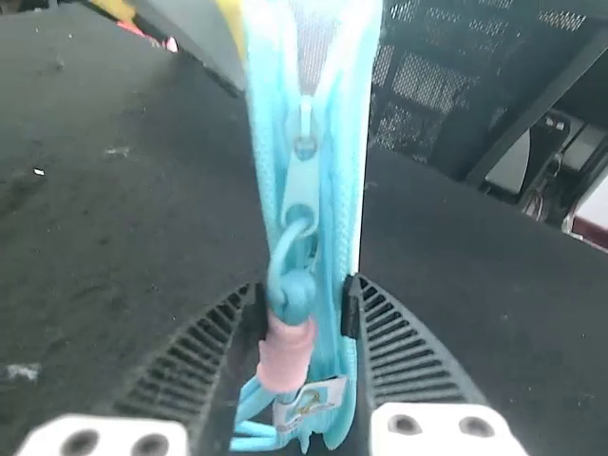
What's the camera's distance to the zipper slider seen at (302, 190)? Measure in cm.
About 12.3 centimeters

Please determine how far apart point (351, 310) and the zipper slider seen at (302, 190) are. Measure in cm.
About 3.7 centimeters

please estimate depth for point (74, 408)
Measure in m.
About 0.222 meters

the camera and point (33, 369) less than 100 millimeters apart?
No

